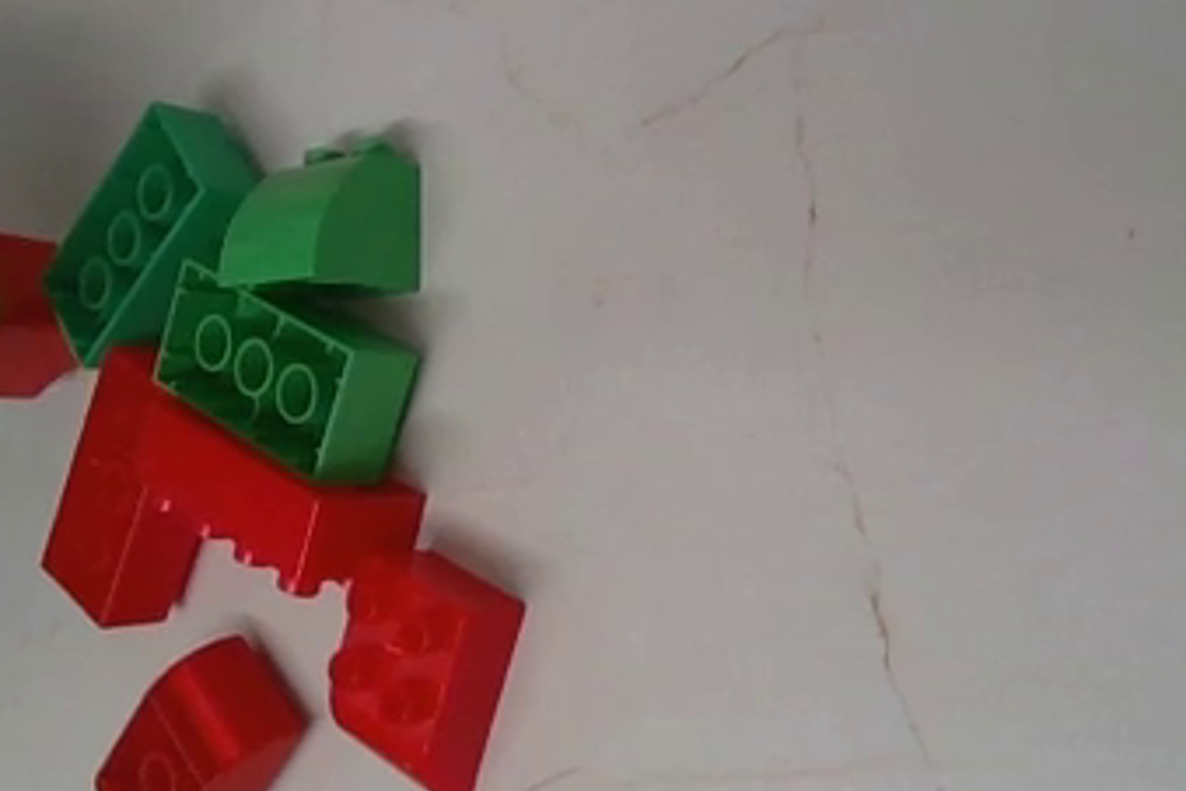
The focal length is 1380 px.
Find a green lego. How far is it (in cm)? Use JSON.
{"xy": [337, 218], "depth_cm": 29.1}
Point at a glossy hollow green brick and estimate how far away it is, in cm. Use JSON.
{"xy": [166, 201], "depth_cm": 33.3}
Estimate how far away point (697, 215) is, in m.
0.268
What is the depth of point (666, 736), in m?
0.270
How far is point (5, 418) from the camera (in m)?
0.406
